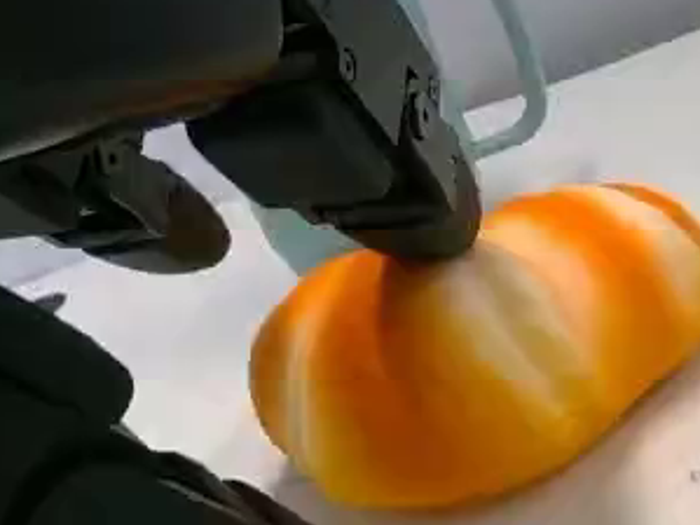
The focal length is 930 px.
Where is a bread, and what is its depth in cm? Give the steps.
Location: (502, 357)
Endpoints: (461, 258), (536, 480)
Apparent size = √((536 - 461)² + (480 - 258)²) = 234 px
Real size ≈ 4.4 cm
Distance from the camera = focal length · real size / apparent size = 930 · 4.4 / 234 = 17.5 cm
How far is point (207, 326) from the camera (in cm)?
36.3
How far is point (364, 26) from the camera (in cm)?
12.5
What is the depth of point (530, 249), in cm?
17.8
